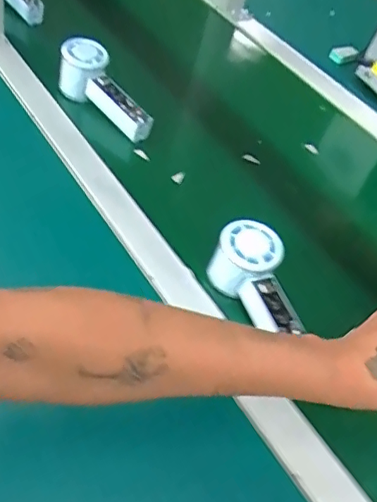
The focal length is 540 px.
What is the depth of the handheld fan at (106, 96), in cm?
67.6
